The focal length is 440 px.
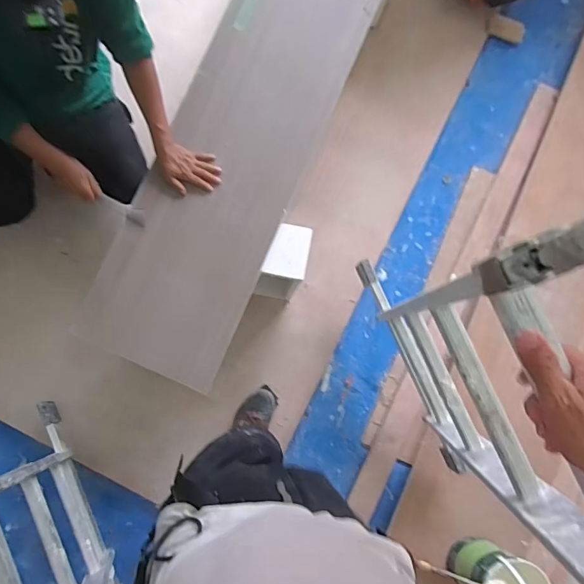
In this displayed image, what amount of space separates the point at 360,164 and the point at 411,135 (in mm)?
219

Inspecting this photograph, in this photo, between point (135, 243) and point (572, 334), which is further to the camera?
point (572, 334)

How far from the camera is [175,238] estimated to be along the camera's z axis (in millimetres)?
1190

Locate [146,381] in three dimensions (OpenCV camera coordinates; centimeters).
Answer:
(-45.4, 28.1, 129.7)

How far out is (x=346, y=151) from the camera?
1593mm

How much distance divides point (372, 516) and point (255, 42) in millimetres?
1467

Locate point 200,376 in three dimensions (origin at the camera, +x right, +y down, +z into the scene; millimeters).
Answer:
(-247, 232, 1143)

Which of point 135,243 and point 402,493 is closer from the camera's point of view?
point 135,243

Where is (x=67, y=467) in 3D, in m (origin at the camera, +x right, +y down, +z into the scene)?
(-0.611, 0.481, 1.079)

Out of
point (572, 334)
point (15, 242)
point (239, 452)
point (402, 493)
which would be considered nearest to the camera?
point (239, 452)

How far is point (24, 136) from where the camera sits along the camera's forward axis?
1120 mm

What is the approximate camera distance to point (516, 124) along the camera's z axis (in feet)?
5.875

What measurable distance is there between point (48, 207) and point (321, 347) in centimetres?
99.4

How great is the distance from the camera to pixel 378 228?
1.599 m

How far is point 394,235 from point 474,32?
0.792 m

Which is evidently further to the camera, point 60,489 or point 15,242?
point 15,242

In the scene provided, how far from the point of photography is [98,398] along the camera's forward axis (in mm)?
1303

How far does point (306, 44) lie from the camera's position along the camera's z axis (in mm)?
1340

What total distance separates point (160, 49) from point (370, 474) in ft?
5.328

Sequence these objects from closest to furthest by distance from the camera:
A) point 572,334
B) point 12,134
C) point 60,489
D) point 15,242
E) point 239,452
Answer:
point 239,452
point 60,489
point 12,134
point 15,242
point 572,334

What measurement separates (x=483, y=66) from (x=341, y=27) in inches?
26.96

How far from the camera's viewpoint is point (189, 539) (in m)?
0.460

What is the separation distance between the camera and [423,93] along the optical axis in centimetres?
173.1
